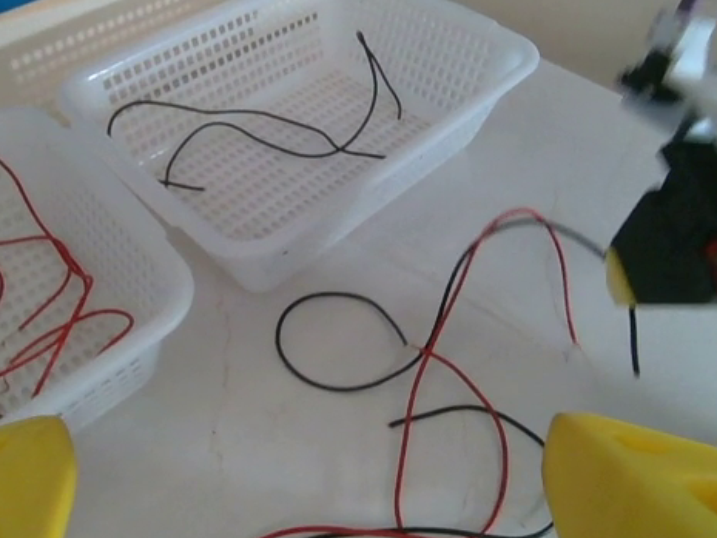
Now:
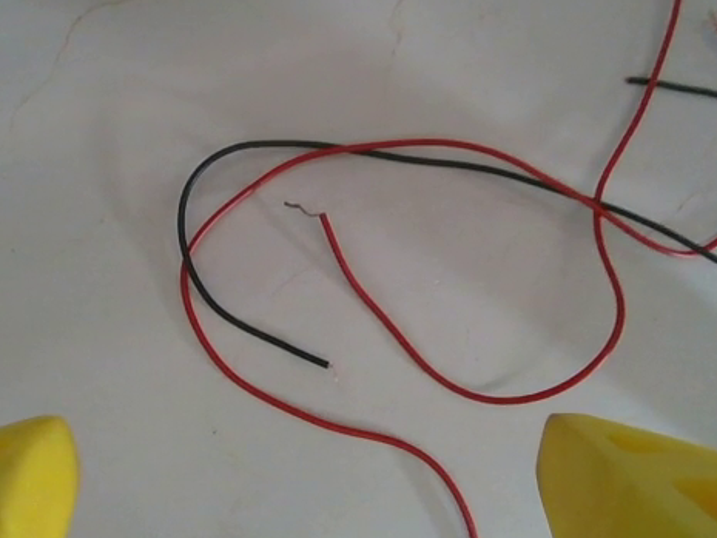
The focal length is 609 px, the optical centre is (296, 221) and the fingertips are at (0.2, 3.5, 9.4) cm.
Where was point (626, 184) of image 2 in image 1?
[417, 504]
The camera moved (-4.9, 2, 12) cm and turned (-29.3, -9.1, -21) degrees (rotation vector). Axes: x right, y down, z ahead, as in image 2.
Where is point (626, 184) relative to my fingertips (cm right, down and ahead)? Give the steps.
In image 1: (417, 504)
Lens distortion: small
Corrected for the turn = (417, 504) rotated by (29.3, 9.1, 21) degrees = (454, 223)
Parallax in x = 454 − 626 = -172 px
Pixels from centre = 454 − 296 = 158 px
Depth = (focal length × move right − pixels from centre × move ahead) / parallax = (609 × (-4.9) − 158 × 12) / (-172) = (-2984.1 − 1896) / (-172) = -4880.1 / (-172) = 28.4 cm
Right of the camera = (x − centre x) × depth / focal length = (626 − 296) × 28.4 / 609 = 15.4 cm
Down from the camera = (y − centre y) × depth / focal length = (184 − 221) × 28.4 / 609 = -1.7 cm
Offset = (right, down, depth) − fingertips = (15.4, -1.7, 28.4) − (0.2, 3.5, 9.4) = (15.2, -5.2, 19.0) cm
Between the fingers? no
